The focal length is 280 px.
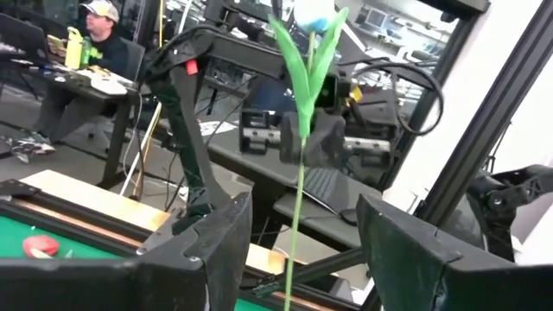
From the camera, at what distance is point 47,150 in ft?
6.94

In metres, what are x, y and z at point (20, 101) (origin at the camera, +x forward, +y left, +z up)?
(2.781, 2.595, 0.570)

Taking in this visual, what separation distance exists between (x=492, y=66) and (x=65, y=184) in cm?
348.5

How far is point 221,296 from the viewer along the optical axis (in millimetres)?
69

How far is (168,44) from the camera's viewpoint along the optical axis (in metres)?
0.42

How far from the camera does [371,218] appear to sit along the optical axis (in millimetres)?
92

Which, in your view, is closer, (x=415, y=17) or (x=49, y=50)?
(x=49, y=50)

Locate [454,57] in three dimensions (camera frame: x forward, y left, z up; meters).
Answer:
(2.949, -1.861, 1.073)

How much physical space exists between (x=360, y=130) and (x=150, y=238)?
440 millimetres

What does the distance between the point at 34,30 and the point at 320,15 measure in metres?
2.23

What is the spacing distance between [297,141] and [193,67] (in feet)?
0.81

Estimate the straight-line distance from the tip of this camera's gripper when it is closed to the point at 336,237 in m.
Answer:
0.67

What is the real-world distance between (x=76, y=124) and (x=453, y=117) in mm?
3585

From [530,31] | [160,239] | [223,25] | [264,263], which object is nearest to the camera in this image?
[530,31]

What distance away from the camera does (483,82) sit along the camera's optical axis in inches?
110.09

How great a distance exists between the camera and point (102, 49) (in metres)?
2.35

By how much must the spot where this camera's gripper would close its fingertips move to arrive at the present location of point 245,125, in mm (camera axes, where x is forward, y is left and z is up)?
(233, 51, 59)

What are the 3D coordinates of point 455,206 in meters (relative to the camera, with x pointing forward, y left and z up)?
(0.442, -0.282, -0.077)

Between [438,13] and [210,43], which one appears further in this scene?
[438,13]

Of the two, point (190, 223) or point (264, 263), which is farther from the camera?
point (264, 263)

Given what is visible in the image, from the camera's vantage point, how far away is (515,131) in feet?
8.87

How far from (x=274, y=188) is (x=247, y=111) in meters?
0.46

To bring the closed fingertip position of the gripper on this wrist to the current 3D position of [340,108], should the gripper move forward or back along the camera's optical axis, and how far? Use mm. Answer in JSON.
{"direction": "forward", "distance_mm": 222}

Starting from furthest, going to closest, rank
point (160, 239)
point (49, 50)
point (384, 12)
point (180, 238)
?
point (384, 12) → point (49, 50) → point (160, 239) → point (180, 238)

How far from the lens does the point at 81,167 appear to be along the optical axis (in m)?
2.18

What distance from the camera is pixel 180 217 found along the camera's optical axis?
2.038 ft

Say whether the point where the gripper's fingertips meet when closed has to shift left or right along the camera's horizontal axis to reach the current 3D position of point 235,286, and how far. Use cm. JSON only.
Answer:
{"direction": "left", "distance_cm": 2.3}
